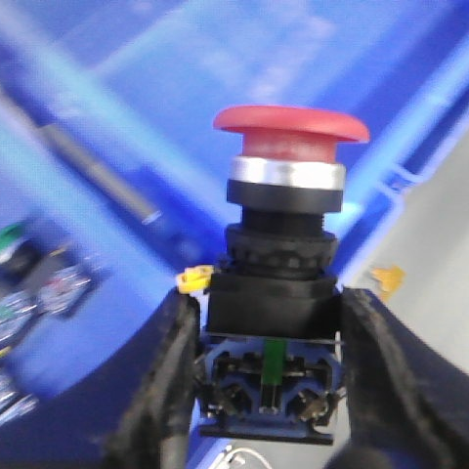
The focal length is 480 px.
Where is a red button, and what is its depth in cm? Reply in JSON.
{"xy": [280, 132], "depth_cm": 11.0}
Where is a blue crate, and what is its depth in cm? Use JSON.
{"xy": [133, 75], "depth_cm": 46.1}
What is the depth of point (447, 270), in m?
1.265
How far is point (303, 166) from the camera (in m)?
0.110
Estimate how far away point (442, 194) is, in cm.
135.4
